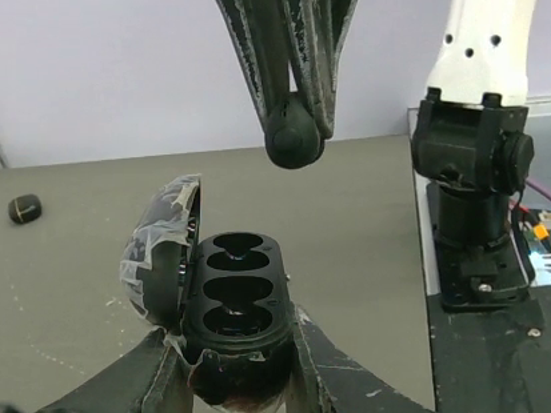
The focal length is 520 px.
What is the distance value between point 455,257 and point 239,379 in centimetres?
42.6

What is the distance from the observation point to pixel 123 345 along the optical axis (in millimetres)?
472

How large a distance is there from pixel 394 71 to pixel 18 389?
2.035ft

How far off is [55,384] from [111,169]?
421 mm

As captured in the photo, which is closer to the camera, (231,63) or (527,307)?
(527,307)

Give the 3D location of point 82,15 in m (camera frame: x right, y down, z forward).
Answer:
(-0.286, -0.282, 0.771)

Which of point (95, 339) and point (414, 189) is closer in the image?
point (95, 339)

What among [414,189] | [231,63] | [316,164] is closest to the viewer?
[414,189]

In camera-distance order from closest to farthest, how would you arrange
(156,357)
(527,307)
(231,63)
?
(156,357), (527,307), (231,63)

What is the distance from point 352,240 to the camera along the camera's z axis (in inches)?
21.94

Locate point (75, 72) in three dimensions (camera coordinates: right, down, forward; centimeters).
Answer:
(-31.7, -21.2, 82.1)

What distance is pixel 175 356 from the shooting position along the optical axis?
0.103 meters

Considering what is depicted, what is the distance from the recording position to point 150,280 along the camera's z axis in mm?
104

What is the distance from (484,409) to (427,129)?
0.727 ft

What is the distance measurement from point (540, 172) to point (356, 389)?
59.6 cm

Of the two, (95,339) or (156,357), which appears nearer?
(156,357)

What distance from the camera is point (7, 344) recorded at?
0.496 metres

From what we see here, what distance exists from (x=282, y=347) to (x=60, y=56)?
0.819 meters

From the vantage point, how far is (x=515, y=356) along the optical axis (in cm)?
40.1

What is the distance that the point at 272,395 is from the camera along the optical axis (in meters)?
0.112

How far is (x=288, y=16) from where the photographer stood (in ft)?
0.480

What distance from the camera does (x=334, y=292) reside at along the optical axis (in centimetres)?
49.3

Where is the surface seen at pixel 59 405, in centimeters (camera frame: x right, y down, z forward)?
(-3.3, 3.0, 7.5)
